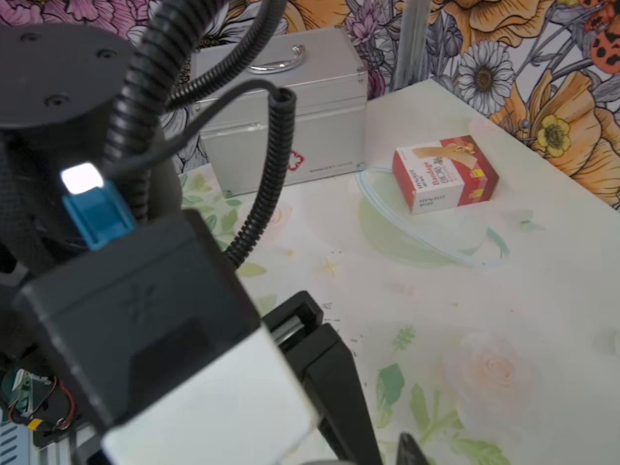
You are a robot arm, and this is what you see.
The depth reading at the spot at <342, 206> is 54.8 cm.
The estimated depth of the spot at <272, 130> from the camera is 13.3 cm.
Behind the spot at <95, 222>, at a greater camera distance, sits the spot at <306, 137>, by 46.1 cm.
